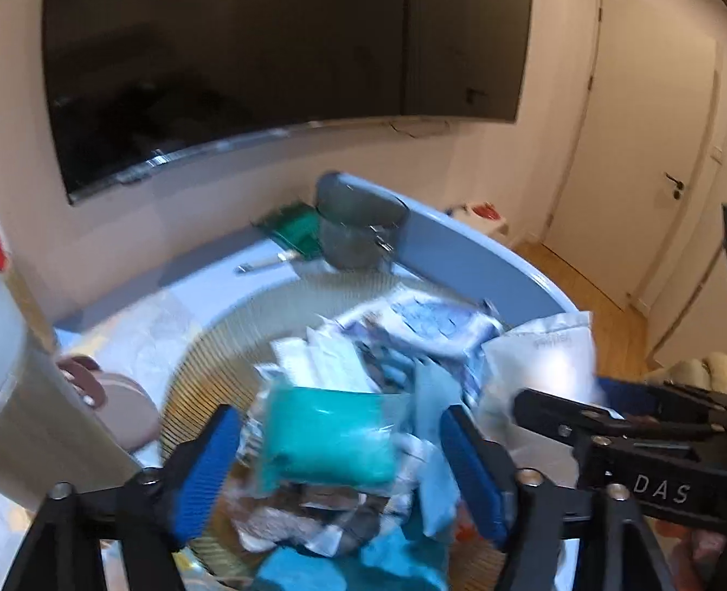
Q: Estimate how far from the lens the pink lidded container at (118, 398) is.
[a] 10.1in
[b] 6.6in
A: [b] 6.6in
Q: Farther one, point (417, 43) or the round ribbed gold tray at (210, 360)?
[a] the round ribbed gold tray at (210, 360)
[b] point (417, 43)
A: [b] point (417, 43)
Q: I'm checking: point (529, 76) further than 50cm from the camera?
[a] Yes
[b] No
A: [a] Yes
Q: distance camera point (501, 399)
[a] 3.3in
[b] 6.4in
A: [b] 6.4in
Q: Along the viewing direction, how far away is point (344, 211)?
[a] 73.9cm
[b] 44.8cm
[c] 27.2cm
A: [b] 44.8cm
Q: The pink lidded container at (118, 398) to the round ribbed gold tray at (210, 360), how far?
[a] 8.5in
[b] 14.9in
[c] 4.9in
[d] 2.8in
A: [d] 2.8in
